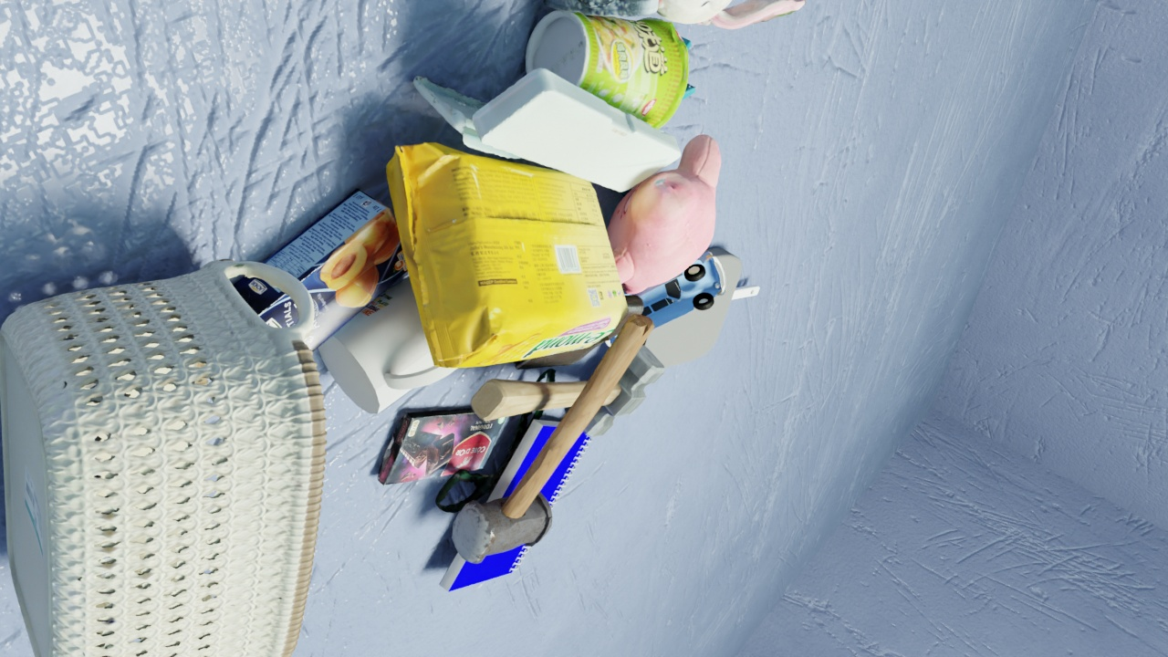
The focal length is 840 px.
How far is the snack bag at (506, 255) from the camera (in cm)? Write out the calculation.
Edges: (403, 258), (614, 259)
Physical span across the view ~ 16.5 cm
Span in pixels = sqrt((614 - 403)**2 + (259 - 258)**2) = 211 px
Depth = focal length * physical span / span in pixels = 840 * 16.5 / 211 = 65.7 cm
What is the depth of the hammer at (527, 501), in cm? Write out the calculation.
Edges: (652, 324), (456, 550)
Physical span across the view ~ 28.6 cm
Span in pixels = sqrt((652 - 456)**2 + (550 - 324)**2) = 299 px
Depth = focal length * physical span / span in pixels = 840 * 28.6 / 299 = 80.3 cm
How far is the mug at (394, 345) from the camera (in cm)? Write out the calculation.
Edges: (322, 362), (418, 312)
Physical span across the view ~ 8.4 cm
Span in pixels = sqrt((418 - 322)**2 + (362 - 312)**2) = 108 px
Depth = focal length * physical span / span in pixels = 840 * 8.4 / 108 = 65.3 cm
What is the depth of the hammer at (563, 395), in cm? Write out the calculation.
Edges: (473, 409), (665, 368)
Physical span across the view ~ 20.4 cm
Span in pixels = sqrt((665 - 473)**2 + (409 - 368)**2) = 196 px
Depth = focal length * physical span / span in pixels = 840 * 20.4 / 196 = 87.4 cm
